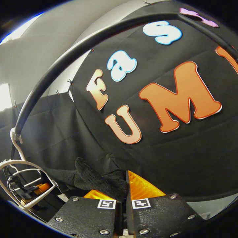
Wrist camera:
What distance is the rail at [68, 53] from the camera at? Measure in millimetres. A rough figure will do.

92 mm

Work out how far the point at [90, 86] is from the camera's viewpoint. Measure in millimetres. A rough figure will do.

939 mm

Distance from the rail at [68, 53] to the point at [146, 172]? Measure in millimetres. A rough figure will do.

971 mm

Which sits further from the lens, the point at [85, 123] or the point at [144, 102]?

The point at [85, 123]

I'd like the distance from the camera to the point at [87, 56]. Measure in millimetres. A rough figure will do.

868 mm

